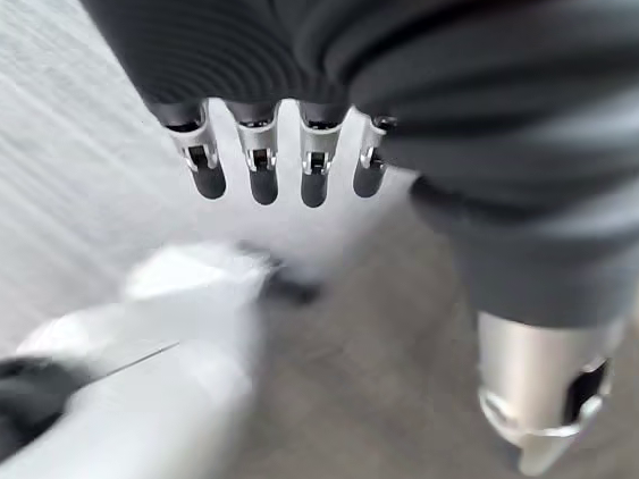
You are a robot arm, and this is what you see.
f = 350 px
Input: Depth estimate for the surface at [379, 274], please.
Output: 64.9 centimetres
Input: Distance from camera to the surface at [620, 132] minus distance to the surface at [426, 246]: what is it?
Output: -61.5 centimetres
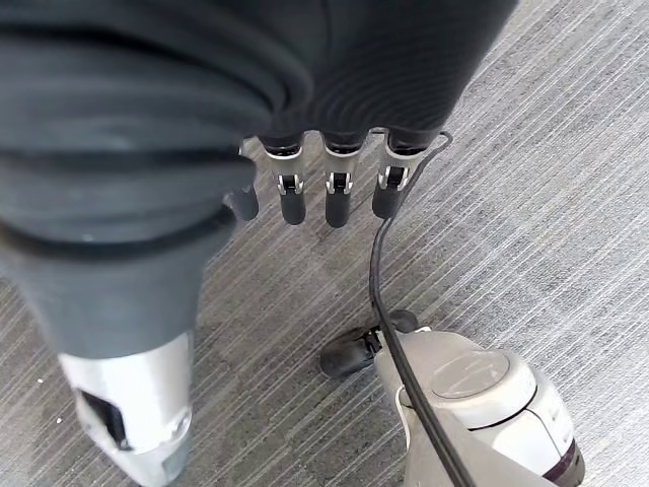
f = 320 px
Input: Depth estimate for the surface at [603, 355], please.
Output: 51.7 centimetres
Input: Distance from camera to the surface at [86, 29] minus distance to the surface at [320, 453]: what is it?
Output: -52.9 centimetres
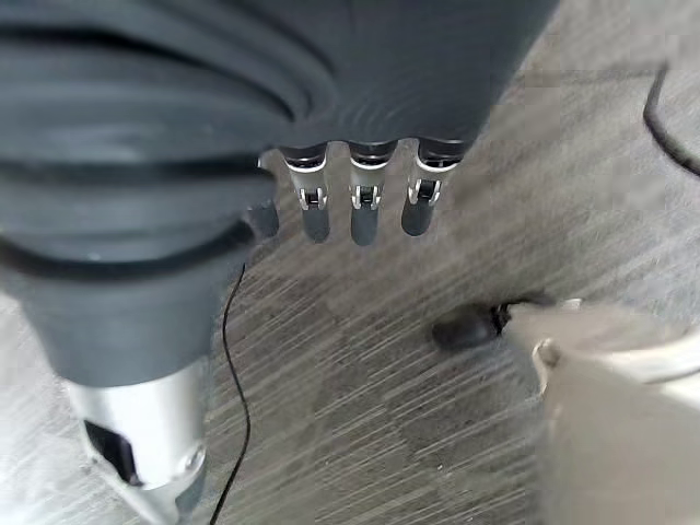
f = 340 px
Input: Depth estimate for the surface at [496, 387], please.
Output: 56.5 centimetres
